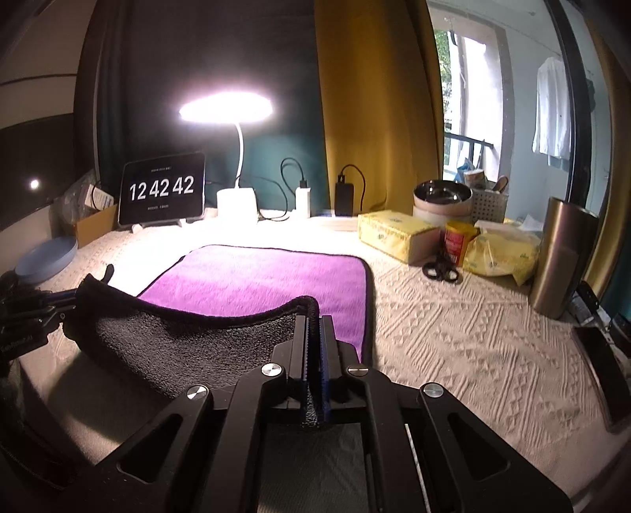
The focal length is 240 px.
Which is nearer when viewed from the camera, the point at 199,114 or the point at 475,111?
the point at 199,114

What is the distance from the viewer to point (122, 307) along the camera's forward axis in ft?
0.535

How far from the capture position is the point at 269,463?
0.362 ft

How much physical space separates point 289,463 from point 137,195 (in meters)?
0.648

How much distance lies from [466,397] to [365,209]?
1.523 ft

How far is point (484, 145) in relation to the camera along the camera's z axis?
169.0 cm

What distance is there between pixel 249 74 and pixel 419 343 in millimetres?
596

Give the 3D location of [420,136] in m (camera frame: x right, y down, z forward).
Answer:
(0.229, -0.255, 0.429)

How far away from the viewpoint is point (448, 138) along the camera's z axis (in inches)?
72.28

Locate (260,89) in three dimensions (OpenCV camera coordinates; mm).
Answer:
(-117, -377, 439)

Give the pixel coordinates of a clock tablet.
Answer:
[163,190]

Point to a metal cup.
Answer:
[560,257]

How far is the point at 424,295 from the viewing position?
281 mm

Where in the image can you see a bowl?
(442,197)

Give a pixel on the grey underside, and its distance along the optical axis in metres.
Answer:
[205, 347], 0.150 metres

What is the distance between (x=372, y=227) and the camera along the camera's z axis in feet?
1.315

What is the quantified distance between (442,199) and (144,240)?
62.4cm

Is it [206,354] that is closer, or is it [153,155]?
[206,354]

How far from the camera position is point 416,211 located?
0.416 metres

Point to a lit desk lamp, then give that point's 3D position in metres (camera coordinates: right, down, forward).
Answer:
[237, 205], at (-0.168, -0.117, 0.518)

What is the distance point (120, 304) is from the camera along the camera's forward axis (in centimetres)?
16.3

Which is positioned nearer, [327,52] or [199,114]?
[199,114]
